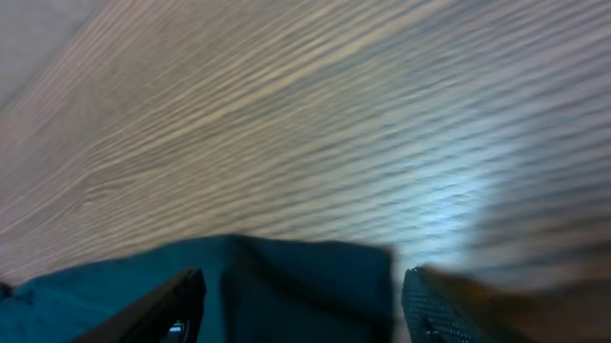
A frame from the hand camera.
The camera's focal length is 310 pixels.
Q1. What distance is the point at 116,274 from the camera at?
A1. 18.0 cm

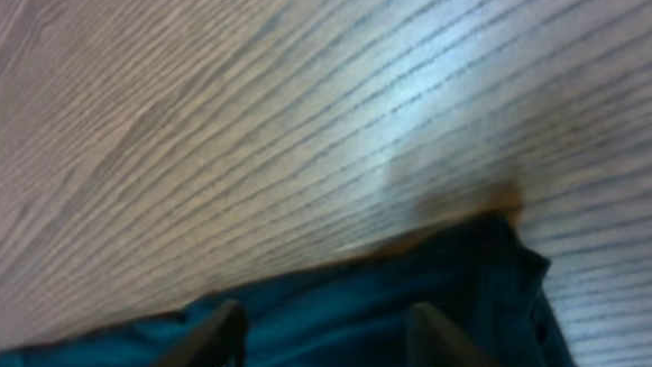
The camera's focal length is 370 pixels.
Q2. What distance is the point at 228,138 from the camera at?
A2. 20.2 cm

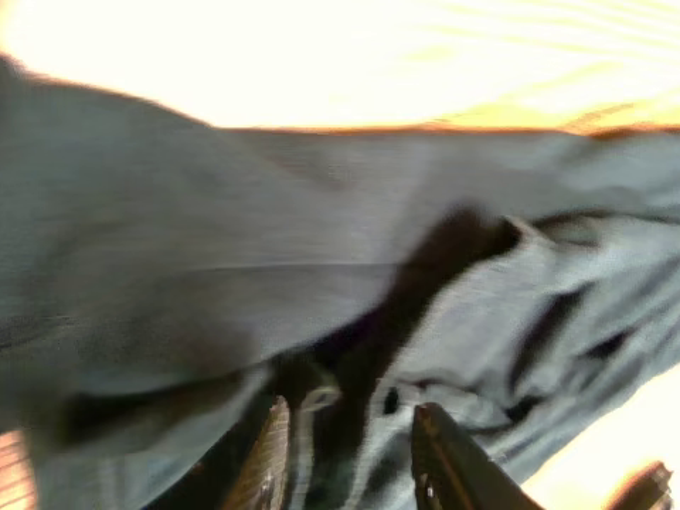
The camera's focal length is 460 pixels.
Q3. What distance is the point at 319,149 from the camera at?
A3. 11.6 cm

